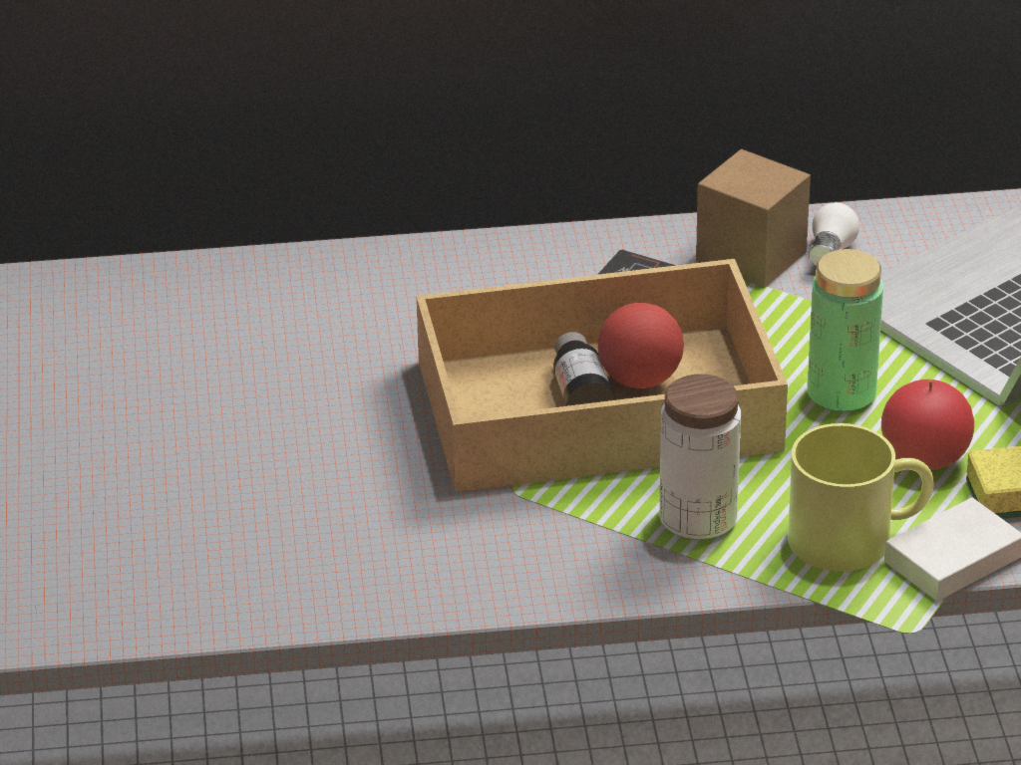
Q: Which one is farther, camera-wise: point [931, 631] or the mug seen at [847, 496]?
A: point [931, 631]
Q: From the camera's point of view, is the bulb seen at [833, 230] more than 20 feet away?
A: No
Q: How much distance separates the camera from point [592, 312] (feet)?
A: 10
Q: What's the distance between the jar seen at [699, 456] and point [592, 312] (feet)?
A: 1
Q: What depth does the camera see the jar seen at [699, 456] at (feet)?
A: 10
Q: Is the box seen at [953, 549] less than 4 feet out from the lens?
A: No
Q: How far does the camera sit from point [493, 289] (feet)?
A: 10
Q: How far does point [348, 203] lie from the point of view of this shot (feet)?
A: 12
